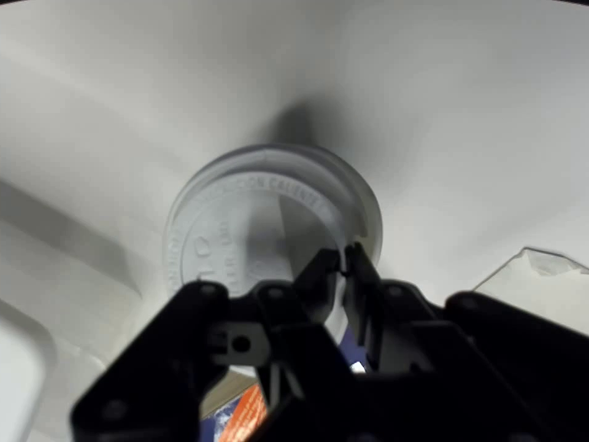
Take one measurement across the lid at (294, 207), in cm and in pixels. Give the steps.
Physical size ≈ 9.0 cm
Opposite edges: (165, 242), (368, 187)
Size in the image = √((368 - 165)² + (242 - 187)²) = 210 px
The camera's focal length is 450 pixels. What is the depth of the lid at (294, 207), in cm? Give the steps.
Depth = focal length · physical size / size in the image = 450 · 9.0 / 210 = 19.3 cm
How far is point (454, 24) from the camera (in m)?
0.27
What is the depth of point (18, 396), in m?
0.20
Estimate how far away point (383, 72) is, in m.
0.28
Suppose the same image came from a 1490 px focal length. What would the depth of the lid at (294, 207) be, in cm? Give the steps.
Depth = focal length · physical size / size in the image = 1490 · 9.0 / 210 = 63.9 cm
